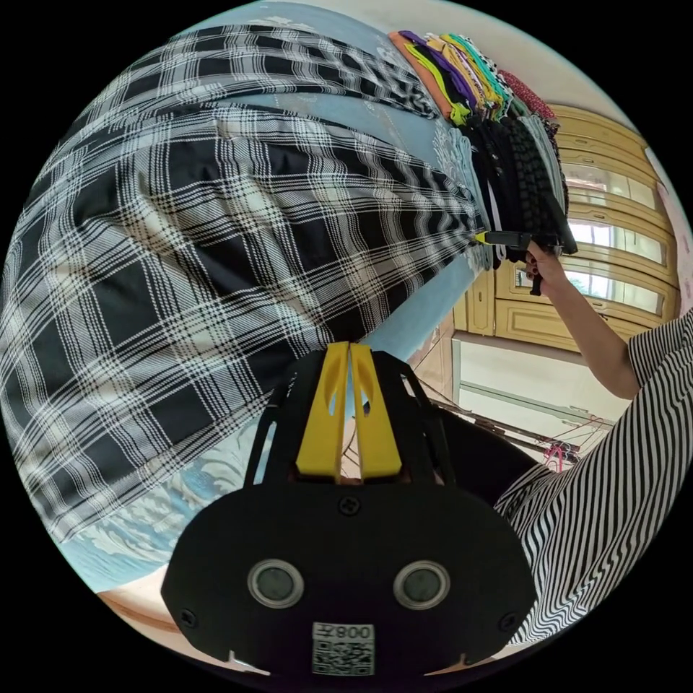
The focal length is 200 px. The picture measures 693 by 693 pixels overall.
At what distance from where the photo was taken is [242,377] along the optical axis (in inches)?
4.37

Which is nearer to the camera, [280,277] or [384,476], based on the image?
[384,476]

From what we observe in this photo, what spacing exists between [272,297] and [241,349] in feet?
0.122

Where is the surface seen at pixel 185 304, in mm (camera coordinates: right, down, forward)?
(-87, -25, 85)

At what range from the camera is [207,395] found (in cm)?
9.7

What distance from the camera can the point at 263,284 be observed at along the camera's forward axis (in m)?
0.114

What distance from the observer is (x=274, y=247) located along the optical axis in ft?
0.371

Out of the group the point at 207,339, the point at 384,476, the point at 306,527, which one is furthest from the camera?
the point at 207,339

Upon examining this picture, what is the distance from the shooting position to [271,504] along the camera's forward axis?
0.150 feet

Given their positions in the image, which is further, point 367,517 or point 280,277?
point 280,277

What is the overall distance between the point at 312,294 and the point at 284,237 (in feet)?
0.144

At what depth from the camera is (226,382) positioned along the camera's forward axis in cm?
10.4

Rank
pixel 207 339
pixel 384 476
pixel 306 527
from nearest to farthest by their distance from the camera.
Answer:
pixel 306 527 < pixel 384 476 < pixel 207 339

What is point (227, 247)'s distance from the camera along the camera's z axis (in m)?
0.094

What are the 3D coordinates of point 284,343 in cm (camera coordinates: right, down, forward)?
(-4.3, -0.6, 12.7)

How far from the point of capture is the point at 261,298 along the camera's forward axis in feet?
0.372

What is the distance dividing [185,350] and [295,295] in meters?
0.076

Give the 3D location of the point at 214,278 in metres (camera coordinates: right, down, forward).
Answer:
(-0.074, -0.041, 0.092)

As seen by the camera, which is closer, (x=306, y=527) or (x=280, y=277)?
(x=306, y=527)

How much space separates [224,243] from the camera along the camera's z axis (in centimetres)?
9.3

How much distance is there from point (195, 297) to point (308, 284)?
0.245ft

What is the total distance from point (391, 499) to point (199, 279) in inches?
5.13

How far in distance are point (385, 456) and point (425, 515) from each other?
0.083 ft
